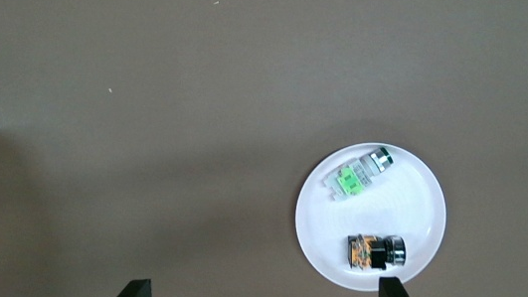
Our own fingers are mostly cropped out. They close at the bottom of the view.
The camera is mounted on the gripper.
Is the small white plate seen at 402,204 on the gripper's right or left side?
Pretty sure it's right.

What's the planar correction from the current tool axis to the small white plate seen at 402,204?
It's 15.4 centimetres right and 5.0 centimetres down in the gripper's frame.

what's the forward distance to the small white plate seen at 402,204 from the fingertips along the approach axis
Close to 31.3 centimetres.

